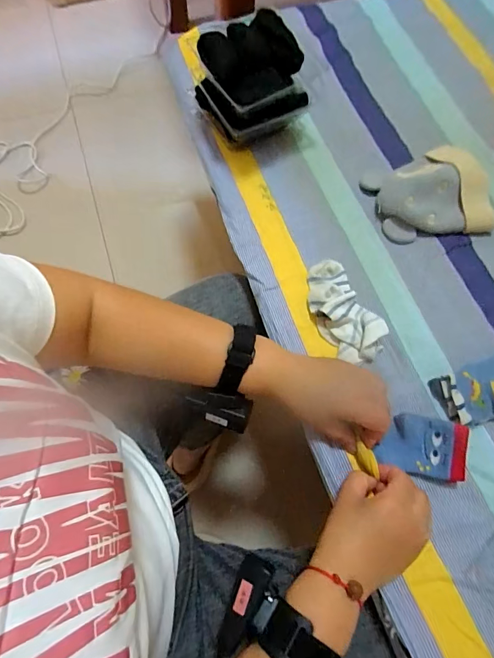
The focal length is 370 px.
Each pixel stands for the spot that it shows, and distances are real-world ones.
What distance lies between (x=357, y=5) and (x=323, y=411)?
30.02 inches

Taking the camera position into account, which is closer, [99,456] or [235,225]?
[99,456]

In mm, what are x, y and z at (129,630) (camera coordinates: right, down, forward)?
(-66, 169, 206)

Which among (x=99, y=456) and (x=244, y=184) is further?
(x=244, y=184)

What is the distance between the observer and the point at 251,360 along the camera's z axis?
36.1cm

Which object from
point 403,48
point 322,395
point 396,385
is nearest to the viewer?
point 322,395

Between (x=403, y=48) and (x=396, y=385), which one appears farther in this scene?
(x=403, y=48)

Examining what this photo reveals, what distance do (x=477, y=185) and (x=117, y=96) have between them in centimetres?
131.7

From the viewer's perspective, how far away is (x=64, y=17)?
5.119 feet

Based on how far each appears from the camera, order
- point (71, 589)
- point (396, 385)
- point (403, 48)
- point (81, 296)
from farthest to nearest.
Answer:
1. point (403, 48)
2. point (396, 385)
3. point (81, 296)
4. point (71, 589)

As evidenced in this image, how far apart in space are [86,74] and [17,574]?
1.653 m

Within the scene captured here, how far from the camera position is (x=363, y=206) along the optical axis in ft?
1.748

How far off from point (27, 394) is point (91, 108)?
147.8 cm

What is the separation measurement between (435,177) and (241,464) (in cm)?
63.2

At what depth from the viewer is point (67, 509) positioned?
8.09 inches

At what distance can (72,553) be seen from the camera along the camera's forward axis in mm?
197

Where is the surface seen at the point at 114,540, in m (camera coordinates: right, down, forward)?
(-0.080, 0.128, 0.222)

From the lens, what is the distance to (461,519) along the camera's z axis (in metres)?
0.376

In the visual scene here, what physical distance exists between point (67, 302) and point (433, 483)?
40.1 centimetres

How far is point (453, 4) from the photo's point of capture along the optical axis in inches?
27.58

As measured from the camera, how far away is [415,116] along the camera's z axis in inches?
24.94

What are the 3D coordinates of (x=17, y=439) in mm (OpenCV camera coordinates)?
(-121, 59, 196)

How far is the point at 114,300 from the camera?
1.099 ft
